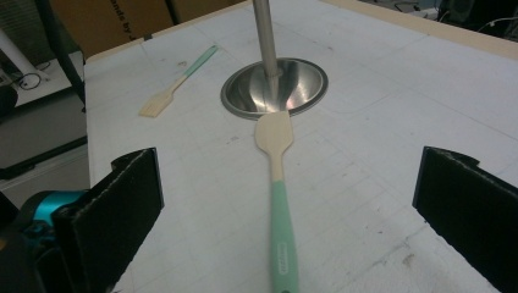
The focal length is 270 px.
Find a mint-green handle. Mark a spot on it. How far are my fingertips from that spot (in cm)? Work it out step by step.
Where the fingertips would meet: at (279, 166), depth ≈ 11.2 cm
Mint-green handle: at (285, 267), depth ≈ 18.6 cm
Ahead = object depth - fingertip depth = 18.6 - 11.2 = 7.4 cm
Right of the fingertips ≈ 1.0 cm
Down from the fingertips ≈ 7.7 cm
Total distance = √(ahead² + right² + down²) = √(7.4² + 1.0² + 7.7²) = 10.7 cm
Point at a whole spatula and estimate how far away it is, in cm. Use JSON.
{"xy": [274, 131], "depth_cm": 29.5}
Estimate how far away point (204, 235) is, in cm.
22.2
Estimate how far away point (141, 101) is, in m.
0.397
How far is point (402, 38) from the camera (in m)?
0.400
